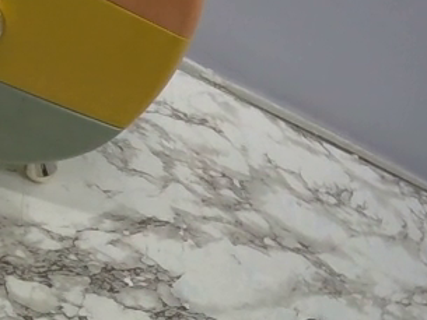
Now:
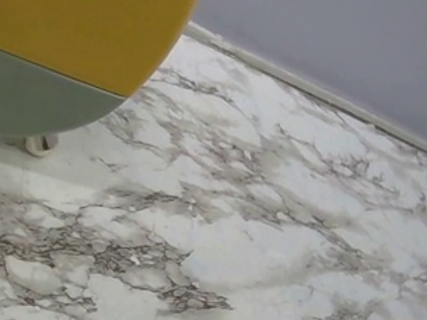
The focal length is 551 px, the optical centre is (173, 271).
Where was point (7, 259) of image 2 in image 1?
[7, 278]
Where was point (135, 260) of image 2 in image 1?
[128, 281]
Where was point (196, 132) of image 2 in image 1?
[187, 160]
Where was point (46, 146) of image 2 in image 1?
[46, 172]
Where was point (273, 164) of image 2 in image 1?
[261, 191]
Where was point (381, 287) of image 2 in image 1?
[364, 310]
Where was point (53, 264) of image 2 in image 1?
[51, 284]
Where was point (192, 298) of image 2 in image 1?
[182, 318]
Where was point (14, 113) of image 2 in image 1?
[17, 142]
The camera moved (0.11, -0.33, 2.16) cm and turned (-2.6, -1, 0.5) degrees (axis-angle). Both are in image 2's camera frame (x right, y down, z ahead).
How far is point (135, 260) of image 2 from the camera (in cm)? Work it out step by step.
Match in image 1: (128, 281)
Lens distortion: small
Corrected for the turn = (128, 281) rotated by (2.6, 1, -0.5) degrees = (138, 256)
Parallax in y = 256 - 260 = -4 px, too small to triangulate
Depth by eye ~ 42.1 cm
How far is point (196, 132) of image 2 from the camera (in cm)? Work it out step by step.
Match in image 1: (187, 160)
Lens distortion: small
Corrected for the turn = (187, 160) rotated by (2.6, 1, -0.5) degrees = (196, 133)
Parallax in y = 133 - 132 = 1 px, too small to triangulate
Depth by eye ~ 53.4 cm
